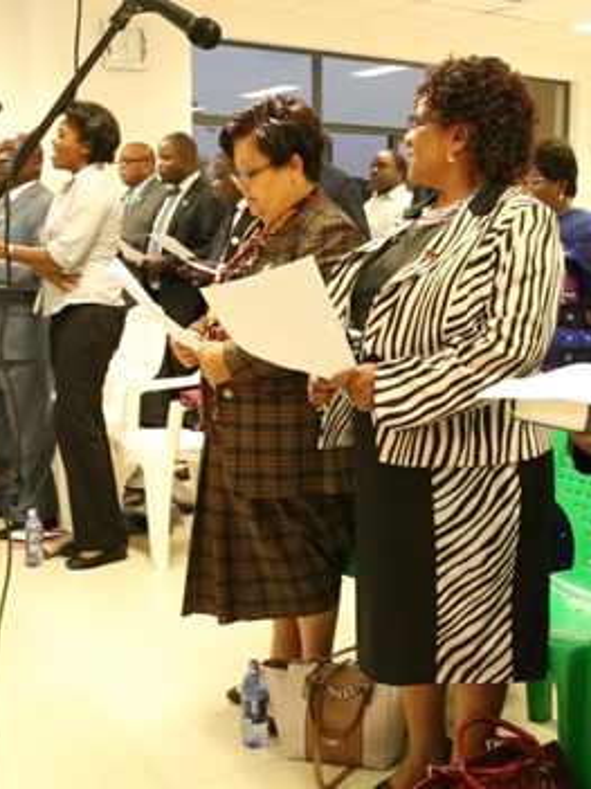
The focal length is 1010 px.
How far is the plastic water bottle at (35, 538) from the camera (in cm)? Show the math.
Edges: (33, 507), (35, 567)
Real size ≈ 22.4 cm
Size in the image = sqrt((35 - 33)^2 + (567 - 507)^2) = 60 px
Distance = focal length * real size / size in the image = 1010 * 22.4 / 60 = 377.1 cm
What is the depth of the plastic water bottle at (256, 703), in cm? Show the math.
Edges: (253, 659), (255, 748)
Real size ≈ 21.4 cm
Size in the image = sqrt((255 - 253)^2 + (748 - 659)^2) = 89 px
Distance = focal length * real size / size in the image = 1010 * 21.4 / 89 = 242.9 cm
